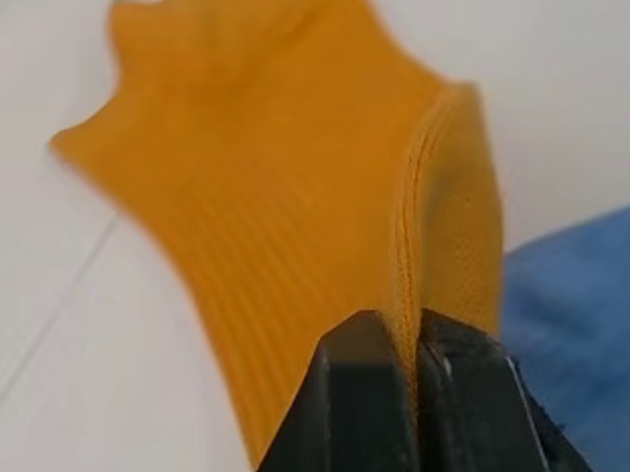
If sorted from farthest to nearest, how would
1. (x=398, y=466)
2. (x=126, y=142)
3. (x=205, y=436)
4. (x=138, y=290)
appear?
(x=126, y=142) → (x=138, y=290) → (x=205, y=436) → (x=398, y=466)

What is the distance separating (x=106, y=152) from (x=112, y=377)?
7.6 cm

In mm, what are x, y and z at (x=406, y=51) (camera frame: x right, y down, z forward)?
(24, -48, 213)

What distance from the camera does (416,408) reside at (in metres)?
0.08

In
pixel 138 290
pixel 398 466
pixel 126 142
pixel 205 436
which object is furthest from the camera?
pixel 126 142

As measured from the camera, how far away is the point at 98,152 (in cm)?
22.9

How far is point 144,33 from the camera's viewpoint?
0.25 meters

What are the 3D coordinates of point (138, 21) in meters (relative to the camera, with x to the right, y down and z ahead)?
(-0.055, -0.066, 0.252)

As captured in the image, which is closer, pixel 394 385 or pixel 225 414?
pixel 394 385

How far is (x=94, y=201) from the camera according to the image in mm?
219

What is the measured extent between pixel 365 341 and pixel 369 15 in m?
0.16

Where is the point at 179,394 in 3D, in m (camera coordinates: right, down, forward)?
(-0.029, 0.033, 0.168)

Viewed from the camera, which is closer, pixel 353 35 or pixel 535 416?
pixel 535 416

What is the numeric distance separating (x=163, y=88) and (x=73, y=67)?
5.2cm

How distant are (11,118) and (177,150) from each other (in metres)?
0.08

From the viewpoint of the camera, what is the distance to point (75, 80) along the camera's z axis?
0.26m

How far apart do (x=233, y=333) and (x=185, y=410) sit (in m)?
0.02

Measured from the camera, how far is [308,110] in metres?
0.21

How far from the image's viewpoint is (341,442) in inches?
2.62

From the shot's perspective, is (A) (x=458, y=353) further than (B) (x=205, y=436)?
No

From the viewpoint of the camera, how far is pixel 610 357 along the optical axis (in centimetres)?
13.5

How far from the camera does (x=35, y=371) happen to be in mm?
186

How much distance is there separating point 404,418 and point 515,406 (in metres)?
0.01
